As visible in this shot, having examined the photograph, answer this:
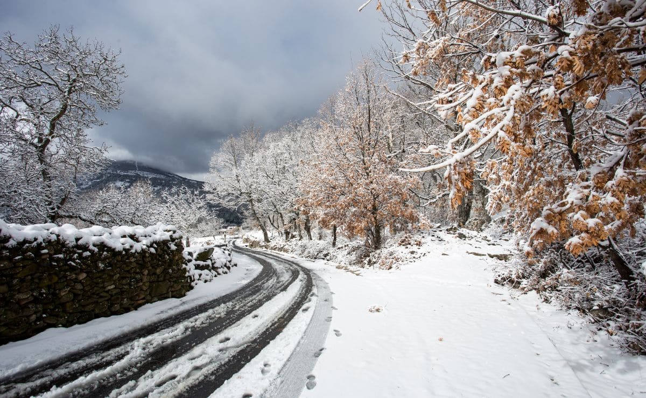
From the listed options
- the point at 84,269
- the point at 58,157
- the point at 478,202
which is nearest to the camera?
the point at 84,269

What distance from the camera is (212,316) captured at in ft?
16.3

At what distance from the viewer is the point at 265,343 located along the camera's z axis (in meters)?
3.65

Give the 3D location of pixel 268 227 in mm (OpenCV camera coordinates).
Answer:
(-9994, 5221, 43406)

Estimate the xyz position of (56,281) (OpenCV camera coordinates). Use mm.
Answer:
(-4841, 1503, 4273)

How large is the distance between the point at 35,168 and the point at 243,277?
746cm

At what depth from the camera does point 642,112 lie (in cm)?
268

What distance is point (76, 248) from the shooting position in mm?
4625

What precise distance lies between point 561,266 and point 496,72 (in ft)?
16.5

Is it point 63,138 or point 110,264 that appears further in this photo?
point 63,138

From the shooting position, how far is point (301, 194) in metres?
20.7

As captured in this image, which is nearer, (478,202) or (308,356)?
(308,356)

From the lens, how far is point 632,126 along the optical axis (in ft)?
7.98

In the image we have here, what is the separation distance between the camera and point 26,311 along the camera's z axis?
3.89 m

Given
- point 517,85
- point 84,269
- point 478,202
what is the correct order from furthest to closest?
point 478,202 > point 84,269 > point 517,85

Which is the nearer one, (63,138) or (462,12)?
(462,12)

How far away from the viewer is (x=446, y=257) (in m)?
9.30

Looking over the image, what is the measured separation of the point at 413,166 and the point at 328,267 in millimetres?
7226

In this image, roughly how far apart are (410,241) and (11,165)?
48.4ft

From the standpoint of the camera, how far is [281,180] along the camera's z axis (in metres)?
23.3

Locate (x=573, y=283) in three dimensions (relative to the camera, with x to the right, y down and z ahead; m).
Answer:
(4.51, 1.53, 4.23)

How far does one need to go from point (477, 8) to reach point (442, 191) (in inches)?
296

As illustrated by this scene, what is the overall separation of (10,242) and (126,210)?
20.4 feet
